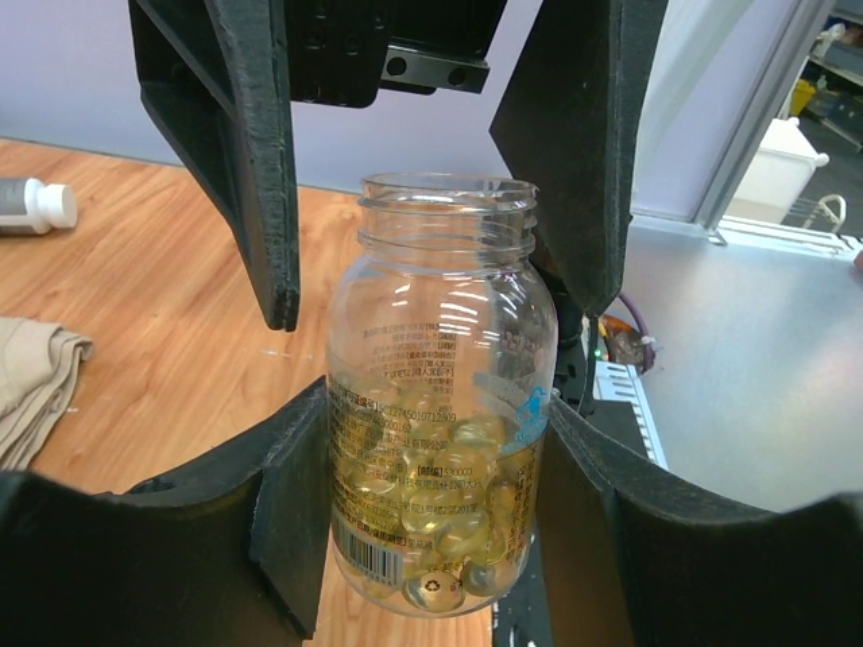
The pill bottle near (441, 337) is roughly 0.047 m across.
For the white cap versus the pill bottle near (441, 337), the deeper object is the white cap.
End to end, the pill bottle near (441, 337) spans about 0.090 m.
